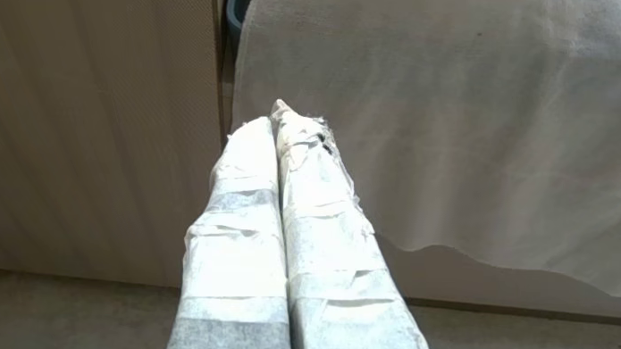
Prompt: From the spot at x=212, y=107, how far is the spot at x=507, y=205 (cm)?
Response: roughly 23.8 centimeters

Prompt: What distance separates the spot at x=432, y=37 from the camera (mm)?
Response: roughly 331 millimeters

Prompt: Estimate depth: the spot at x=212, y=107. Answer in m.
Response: roughly 0.352 meters

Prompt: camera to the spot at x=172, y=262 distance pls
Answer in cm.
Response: roughly 58.4 centimeters

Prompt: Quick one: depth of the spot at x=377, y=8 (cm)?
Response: roughly 32.4 centimeters

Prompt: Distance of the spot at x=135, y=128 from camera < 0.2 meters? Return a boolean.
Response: false

